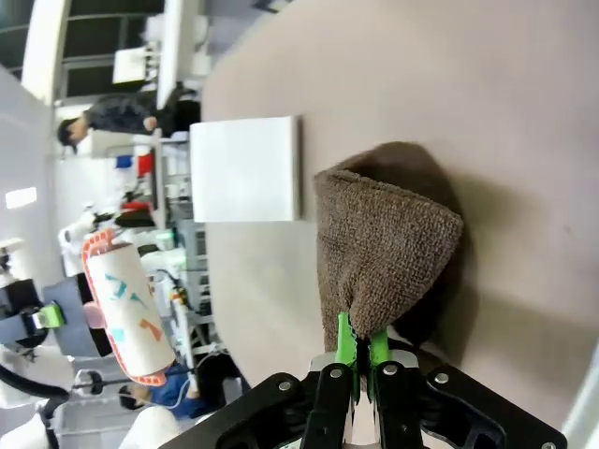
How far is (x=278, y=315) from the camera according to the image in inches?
16.74

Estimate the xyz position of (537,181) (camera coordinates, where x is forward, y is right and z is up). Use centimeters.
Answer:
(12.9, 11.3, 2.5)

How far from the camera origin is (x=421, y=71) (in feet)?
0.601

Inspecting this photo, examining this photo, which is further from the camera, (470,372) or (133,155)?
(133,155)

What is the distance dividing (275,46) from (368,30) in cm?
17.2

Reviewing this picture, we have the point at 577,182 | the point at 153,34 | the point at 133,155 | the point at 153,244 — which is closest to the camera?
the point at 577,182

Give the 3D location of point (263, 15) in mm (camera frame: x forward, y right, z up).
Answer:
(2268, -241, 1698)

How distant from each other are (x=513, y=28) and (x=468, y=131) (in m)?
0.063

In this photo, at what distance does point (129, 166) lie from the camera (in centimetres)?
512.3

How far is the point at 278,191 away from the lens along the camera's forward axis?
13.08 inches

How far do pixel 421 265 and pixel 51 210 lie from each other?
5783 mm

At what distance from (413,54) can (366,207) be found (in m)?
0.119

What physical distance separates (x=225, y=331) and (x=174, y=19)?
136.0 cm

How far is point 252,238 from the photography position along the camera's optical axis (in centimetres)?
48.4

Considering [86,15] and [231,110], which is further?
[86,15]

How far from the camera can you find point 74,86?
4659 millimetres

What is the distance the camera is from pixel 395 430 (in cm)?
7.3

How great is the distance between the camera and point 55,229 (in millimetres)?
4588

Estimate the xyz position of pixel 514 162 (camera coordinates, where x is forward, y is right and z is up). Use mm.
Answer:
(139, 106, 35)

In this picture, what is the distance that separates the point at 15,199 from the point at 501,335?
4432 mm

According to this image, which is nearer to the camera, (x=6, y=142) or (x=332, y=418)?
(x=332, y=418)

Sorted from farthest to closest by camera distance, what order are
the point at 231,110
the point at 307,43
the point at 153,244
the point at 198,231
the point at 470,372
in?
the point at 153,244 > the point at 198,231 > the point at 231,110 > the point at 307,43 > the point at 470,372

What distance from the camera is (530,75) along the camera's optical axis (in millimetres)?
121
